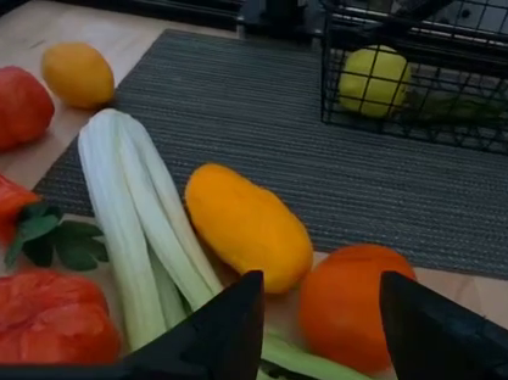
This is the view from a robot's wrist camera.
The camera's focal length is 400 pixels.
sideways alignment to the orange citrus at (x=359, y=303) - right 2.5 cm
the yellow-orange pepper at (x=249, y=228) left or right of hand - left
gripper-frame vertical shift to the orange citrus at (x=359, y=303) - down 5.4 cm
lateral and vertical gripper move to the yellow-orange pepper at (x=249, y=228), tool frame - left 3.8 cm, down 3.4 cm
